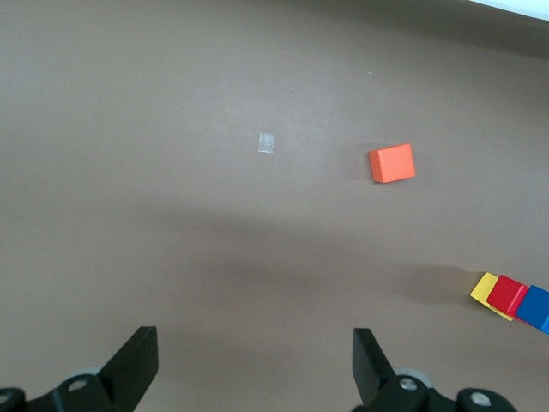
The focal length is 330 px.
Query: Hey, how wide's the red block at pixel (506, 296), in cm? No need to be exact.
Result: Maybe 4 centimetres.
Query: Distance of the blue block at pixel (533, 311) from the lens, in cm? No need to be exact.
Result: 46 centimetres from the camera.
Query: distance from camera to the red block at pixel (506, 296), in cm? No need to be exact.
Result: Estimated at 50 centimetres.
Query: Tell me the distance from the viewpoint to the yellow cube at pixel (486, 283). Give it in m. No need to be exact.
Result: About 0.55 metres.
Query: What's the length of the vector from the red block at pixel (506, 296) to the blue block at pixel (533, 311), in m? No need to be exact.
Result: About 0.04 metres.
